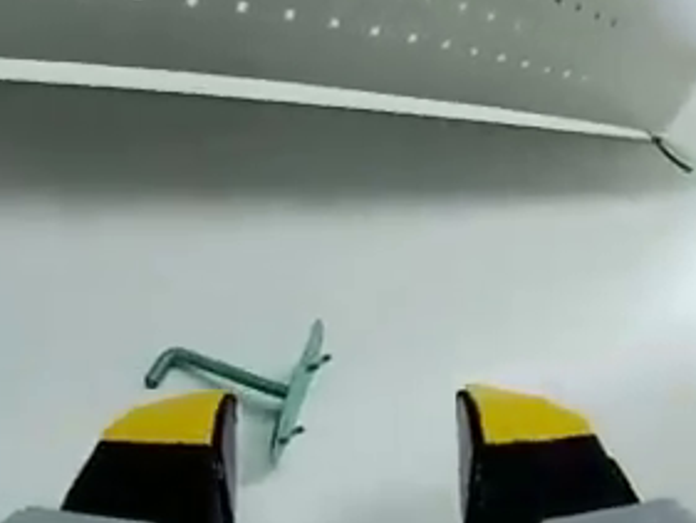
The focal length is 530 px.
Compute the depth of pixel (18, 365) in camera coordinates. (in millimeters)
124 mm
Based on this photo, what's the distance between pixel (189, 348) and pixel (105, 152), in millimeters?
97 mm
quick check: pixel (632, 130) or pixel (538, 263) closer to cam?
pixel (538, 263)
